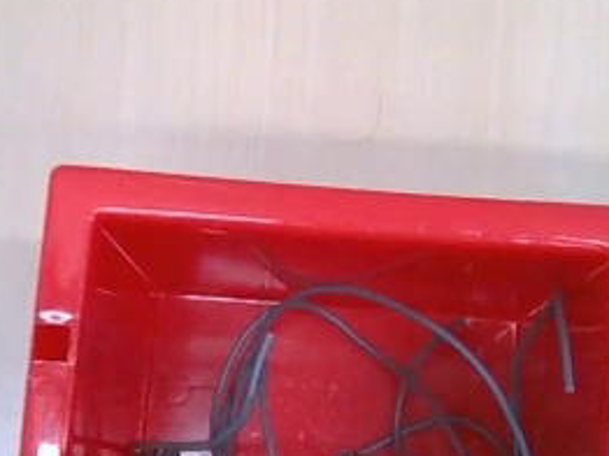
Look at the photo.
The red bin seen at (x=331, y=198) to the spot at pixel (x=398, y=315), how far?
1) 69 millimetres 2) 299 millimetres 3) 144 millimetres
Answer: 1
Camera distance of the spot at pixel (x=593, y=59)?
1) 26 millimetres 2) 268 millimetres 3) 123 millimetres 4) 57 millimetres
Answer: 2
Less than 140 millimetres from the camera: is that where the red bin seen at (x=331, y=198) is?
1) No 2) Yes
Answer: 1
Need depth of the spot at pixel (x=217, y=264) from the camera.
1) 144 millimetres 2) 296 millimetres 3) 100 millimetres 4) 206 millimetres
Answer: 4
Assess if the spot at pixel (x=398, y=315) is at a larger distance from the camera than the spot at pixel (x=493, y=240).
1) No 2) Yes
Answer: 2
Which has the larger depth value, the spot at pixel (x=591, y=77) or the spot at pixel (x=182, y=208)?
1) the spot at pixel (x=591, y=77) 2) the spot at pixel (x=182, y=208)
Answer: 1
